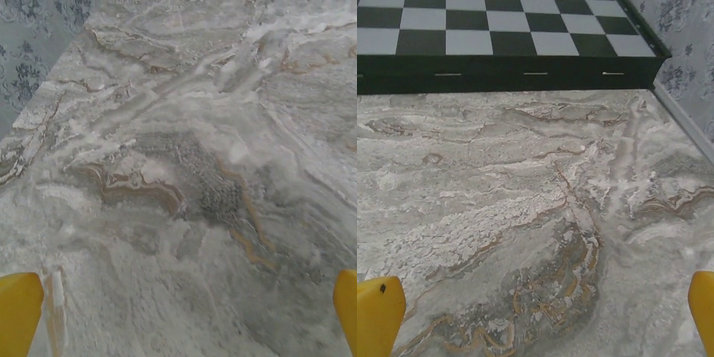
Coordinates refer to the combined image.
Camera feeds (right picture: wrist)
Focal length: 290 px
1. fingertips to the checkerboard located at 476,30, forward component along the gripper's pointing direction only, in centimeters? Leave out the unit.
23.7
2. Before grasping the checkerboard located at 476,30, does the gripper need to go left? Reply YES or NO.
YES
